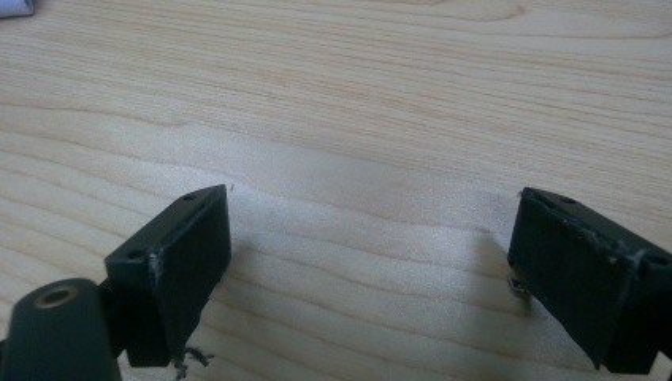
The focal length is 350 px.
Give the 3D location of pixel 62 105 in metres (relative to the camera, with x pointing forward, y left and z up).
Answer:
(0.128, 0.102, 0.032)

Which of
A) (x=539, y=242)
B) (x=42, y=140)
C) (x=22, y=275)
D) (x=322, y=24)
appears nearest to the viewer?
(x=539, y=242)

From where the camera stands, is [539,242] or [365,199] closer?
[539,242]

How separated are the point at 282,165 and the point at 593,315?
0.089m

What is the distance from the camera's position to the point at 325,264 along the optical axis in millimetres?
100

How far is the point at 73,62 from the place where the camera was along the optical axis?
138 millimetres

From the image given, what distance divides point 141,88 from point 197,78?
0.070ft

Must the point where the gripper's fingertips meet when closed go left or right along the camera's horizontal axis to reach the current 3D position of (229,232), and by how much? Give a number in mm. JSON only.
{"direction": "left", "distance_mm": 38}

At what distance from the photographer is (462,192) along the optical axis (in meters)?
0.110

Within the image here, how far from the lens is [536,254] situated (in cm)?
7.9

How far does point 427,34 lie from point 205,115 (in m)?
0.097

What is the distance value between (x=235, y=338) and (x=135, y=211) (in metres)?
0.052

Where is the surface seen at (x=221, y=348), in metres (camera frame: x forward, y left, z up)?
(0.089, 0.030, -0.041)

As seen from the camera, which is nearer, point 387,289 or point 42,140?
point 387,289

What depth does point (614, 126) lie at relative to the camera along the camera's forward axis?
4.84 inches

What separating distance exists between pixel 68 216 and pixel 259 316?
0.069 m

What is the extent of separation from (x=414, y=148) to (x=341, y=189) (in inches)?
1.17

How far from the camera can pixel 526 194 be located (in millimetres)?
83

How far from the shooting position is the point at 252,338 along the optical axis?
9.1 centimetres

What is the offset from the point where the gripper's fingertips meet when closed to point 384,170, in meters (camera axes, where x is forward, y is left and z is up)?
(0.002, -0.007, 0.013)

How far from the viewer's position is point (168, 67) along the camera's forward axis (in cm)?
13.7

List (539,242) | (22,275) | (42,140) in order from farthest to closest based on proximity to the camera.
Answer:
(42,140), (22,275), (539,242)

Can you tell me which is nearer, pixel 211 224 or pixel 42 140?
pixel 211 224

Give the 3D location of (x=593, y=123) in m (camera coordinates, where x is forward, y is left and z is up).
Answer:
(0.124, -0.093, 0.024)

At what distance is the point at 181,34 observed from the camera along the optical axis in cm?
14.6

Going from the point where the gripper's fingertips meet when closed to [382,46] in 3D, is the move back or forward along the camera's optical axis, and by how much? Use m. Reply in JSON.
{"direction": "forward", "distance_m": 0.029}

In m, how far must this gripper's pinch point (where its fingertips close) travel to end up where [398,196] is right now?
0.012
